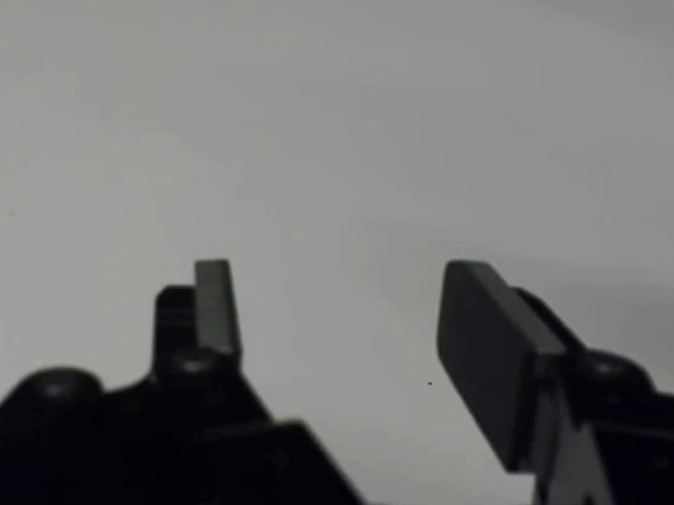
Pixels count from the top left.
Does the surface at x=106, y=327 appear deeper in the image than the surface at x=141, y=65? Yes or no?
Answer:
No.
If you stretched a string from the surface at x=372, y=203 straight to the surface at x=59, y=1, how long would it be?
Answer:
Roughly 10.4 inches in a straight line.
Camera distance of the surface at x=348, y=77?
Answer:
Estimated at 21.3 inches.
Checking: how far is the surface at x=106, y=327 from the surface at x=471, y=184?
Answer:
That's roughly 8.4 inches.
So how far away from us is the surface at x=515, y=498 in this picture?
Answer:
Looks like 14.9 inches.
